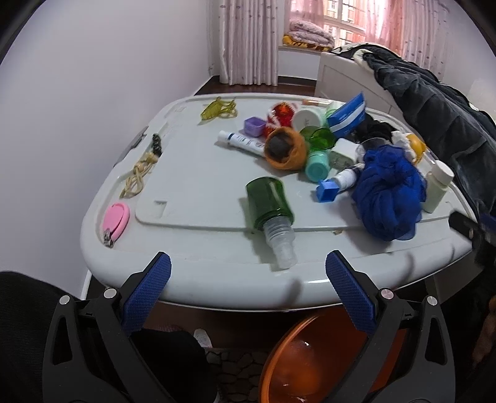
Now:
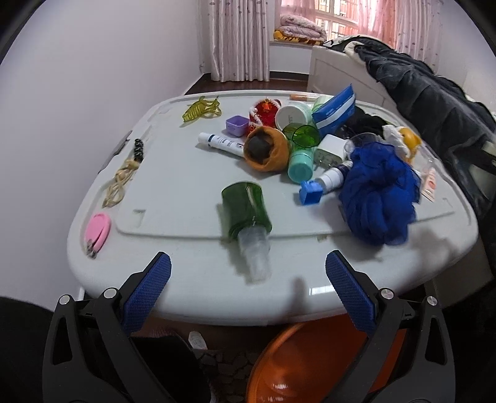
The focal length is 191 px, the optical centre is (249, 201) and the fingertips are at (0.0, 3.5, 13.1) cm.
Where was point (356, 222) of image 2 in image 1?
[369, 217]
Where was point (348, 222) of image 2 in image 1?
[362, 218]
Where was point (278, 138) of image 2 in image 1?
[297, 139]
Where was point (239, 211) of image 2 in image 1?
[264, 204]
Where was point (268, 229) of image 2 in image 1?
[292, 221]
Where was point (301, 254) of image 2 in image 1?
[320, 245]
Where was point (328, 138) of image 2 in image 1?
[341, 141]
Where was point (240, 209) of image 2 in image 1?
[265, 202]
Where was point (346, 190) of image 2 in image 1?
[360, 188]
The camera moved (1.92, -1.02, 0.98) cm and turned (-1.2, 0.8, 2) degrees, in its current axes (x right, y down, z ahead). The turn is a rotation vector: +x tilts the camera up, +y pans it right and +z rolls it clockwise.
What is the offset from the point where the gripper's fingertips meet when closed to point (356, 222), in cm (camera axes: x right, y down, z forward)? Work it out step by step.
Match in image 1: (369, 217)
Lens distortion: noticeable, but triangulation still works here
Without the rotation = (369, 217) rotated by (1.2, -0.8, -2) degrees = (366, 209)
Parallax in y = 209 − 222 = -13 px
Pixels from centre = 209 − 201 = 8 px
Depth = (focal length × move down − pixels from centre × move ahead) ÷ parallax = (191 × (-1.02) − 8 × 0.98) ÷ (-13) = (-194.82 − 7.84) ÷ (-13) = -202.66 ÷ (-13) = 15.6 cm
Right of the camera ≈ 9.9 cm
Down from the camera ≈ 1.9 cm
From the fingertips = (right, down, depth) − fingertips = (9.9, 1.9, 15.6) − (0.0, 3.5, 13.1) = (9.9, -1.6, 2.5) cm
Would the fingertips close on that exact spot? no
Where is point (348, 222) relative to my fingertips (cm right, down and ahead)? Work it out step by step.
Match in image 1: (362, 218)
Lens distortion: too large to triangulate
Estimated depth ≈ 15.7 cm
Right of the camera ≈ 9.1 cm
Down from the camera ≈ 1.9 cm
From the fingertips = (right, down, depth) − fingertips = (9.1, 1.9, 15.7) − (0.0, 3.5, 13.1) = (9.1, -1.6, 2.6) cm
Would the fingertips close on that exact spot? no
